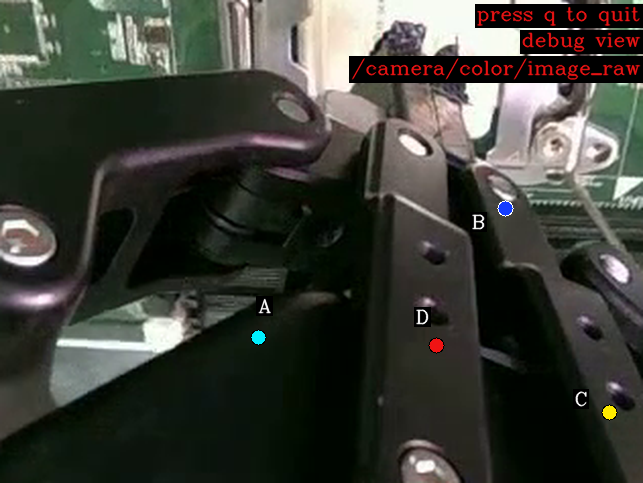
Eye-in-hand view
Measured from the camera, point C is 3.2 inches away.
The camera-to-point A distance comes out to 3.2 inches.
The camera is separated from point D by 3.1 inches.
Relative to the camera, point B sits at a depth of 4.7 inches.
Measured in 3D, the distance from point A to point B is 2.1 inches.
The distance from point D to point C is 0.8 inches.
